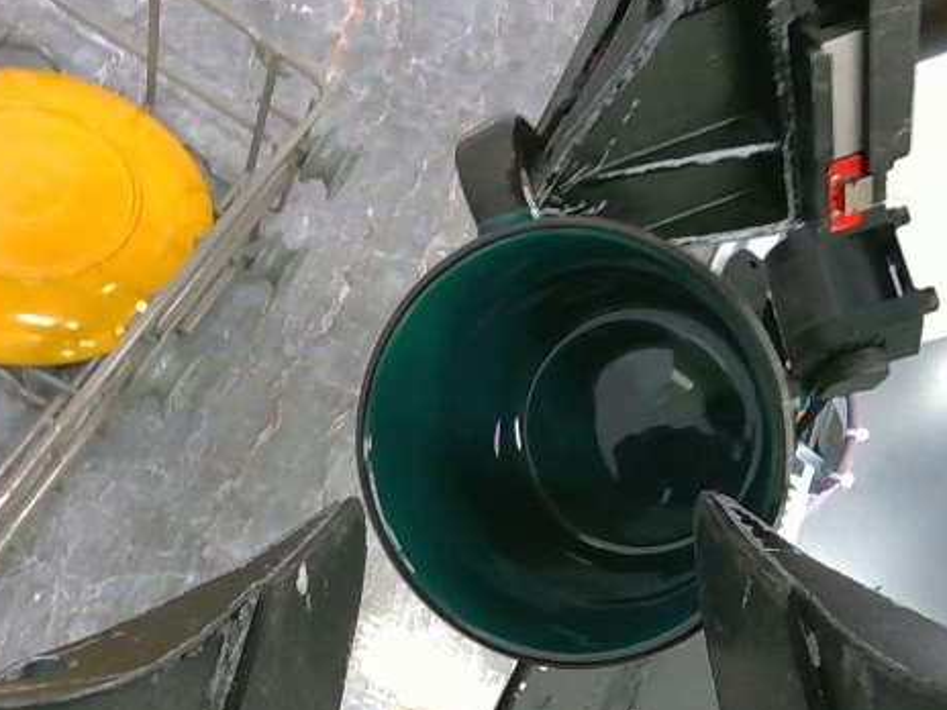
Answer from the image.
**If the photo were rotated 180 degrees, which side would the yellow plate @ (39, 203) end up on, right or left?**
right

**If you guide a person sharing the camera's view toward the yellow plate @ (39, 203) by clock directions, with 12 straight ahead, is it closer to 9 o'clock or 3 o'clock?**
9 o'clock

